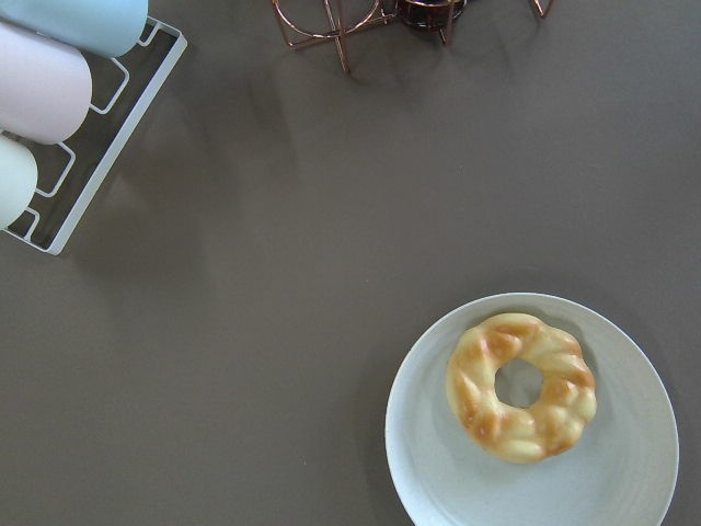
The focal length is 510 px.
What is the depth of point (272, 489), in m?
0.376
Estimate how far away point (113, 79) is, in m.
0.459
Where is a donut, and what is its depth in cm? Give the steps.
Position in the image: (521, 435)
Edge pixels: (490, 318), (549, 456)
Size in the image = sqrt((549 - 490)^2 + (456 - 318)^2) = 150 px
Physical size ≈ 9.8 cm
Depth = focal length * physical size / size in the image = 510 * 9.8 / 150 = 33.3 cm
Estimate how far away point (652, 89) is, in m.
0.418
